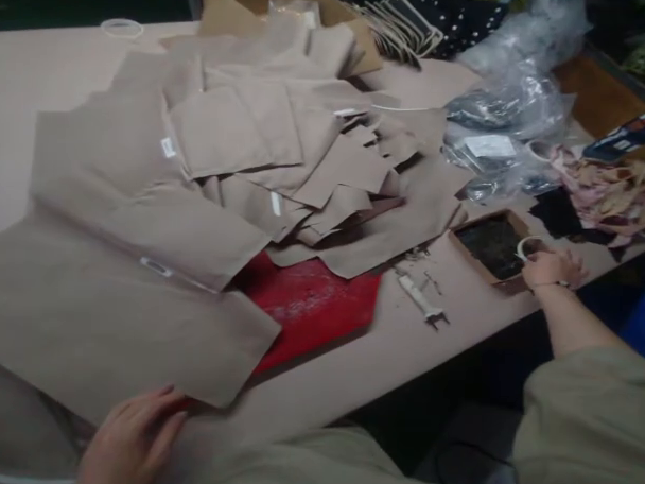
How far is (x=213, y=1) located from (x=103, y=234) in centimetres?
75.3

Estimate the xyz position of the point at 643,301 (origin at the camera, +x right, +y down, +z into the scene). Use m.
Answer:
(0.849, 0.209, 0.848)

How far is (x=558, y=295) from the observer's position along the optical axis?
476 millimetres

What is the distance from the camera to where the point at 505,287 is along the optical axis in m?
0.633

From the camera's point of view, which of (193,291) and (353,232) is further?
(353,232)

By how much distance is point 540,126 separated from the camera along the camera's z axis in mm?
723

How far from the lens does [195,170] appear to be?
1.877ft

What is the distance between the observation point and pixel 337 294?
1.913 feet

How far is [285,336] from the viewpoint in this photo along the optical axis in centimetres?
54.4

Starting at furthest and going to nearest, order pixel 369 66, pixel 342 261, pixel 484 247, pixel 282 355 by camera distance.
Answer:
pixel 369 66 > pixel 484 247 > pixel 342 261 > pixel 282 355

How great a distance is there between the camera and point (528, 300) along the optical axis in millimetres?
637

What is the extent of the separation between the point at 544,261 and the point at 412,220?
249mm

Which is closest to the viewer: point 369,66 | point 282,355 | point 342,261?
point 282,355

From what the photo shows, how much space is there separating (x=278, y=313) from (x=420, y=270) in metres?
0.278

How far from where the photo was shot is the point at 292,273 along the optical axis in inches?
23.27

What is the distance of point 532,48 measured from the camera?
0.802 m

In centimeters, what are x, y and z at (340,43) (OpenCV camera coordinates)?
(3.5, -53.4, 63.5)

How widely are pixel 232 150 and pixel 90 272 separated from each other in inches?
13.18

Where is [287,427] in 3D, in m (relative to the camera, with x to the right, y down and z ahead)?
(-0.048, 0.351, 0.521)

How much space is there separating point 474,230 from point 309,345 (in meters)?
0.432

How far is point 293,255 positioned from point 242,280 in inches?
3.94

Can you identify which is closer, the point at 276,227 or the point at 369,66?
the point at 276,227

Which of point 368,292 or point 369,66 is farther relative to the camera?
point 369,66
